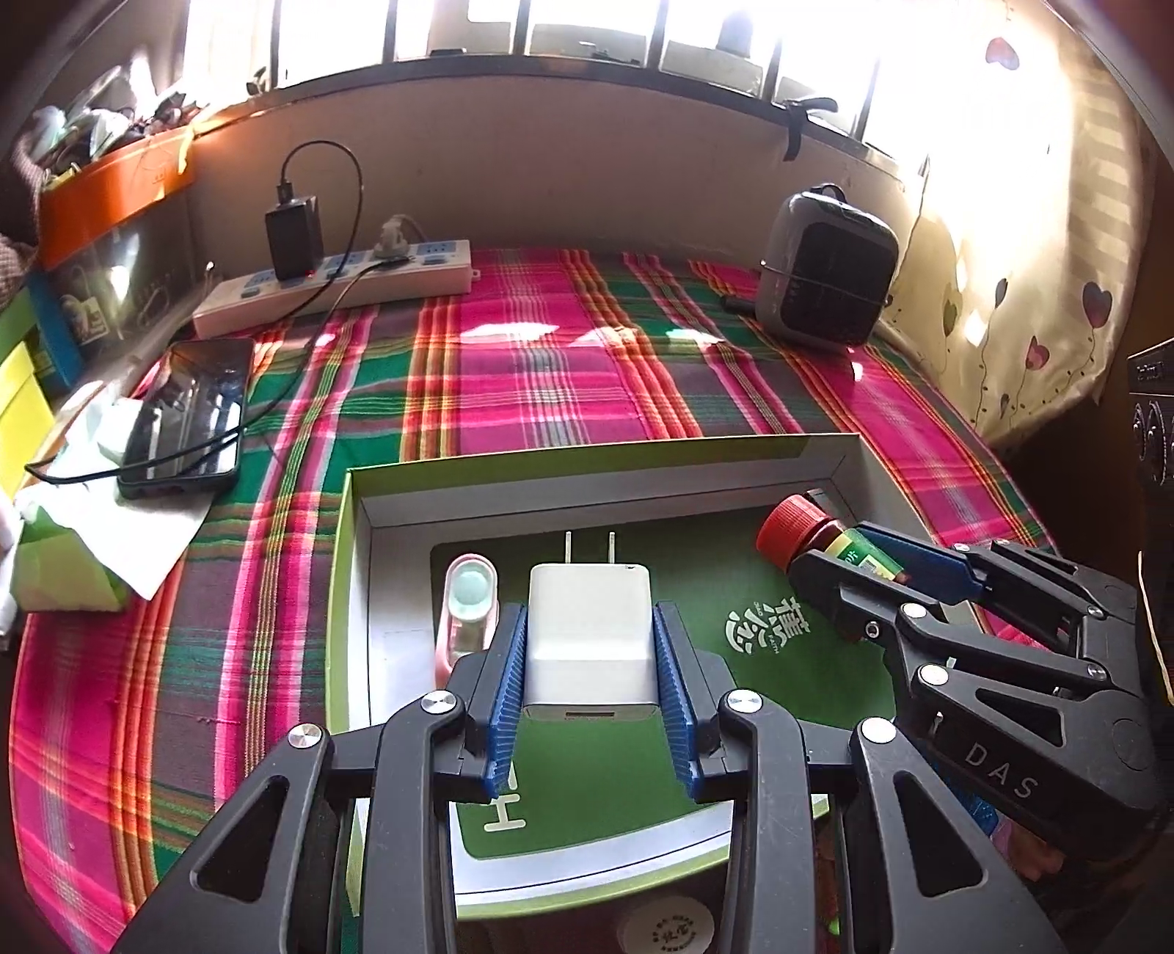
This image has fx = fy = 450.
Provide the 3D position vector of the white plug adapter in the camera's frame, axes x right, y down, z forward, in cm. 0.1, 3.2, 10.4
